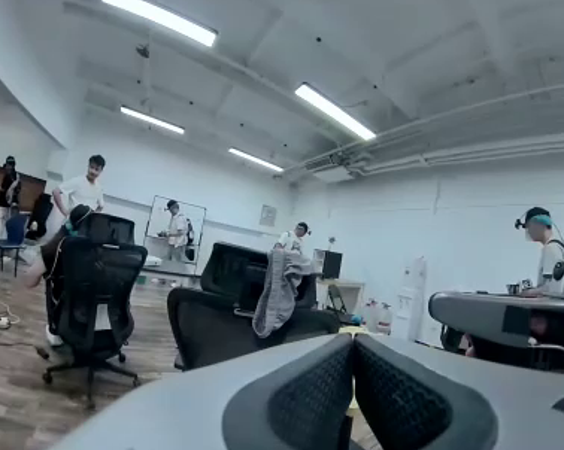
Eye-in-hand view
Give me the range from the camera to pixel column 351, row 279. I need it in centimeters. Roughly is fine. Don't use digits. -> Four hundred twenty centimetres
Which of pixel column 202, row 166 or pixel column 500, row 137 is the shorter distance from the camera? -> Pixel column 500, row 137
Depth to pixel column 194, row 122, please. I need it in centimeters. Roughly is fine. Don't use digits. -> Four hundred seventy-six centimetres
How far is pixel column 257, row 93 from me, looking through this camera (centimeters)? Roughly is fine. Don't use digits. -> Three hundred thirty-eight centimetres
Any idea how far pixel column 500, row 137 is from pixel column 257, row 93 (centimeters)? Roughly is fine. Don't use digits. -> Three hundred seventy-nine centimetres
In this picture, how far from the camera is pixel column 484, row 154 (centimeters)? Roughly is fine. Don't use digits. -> Two hundred three centimetres
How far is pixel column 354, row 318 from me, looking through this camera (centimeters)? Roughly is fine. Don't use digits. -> Two hundred seventy-seven centimetres
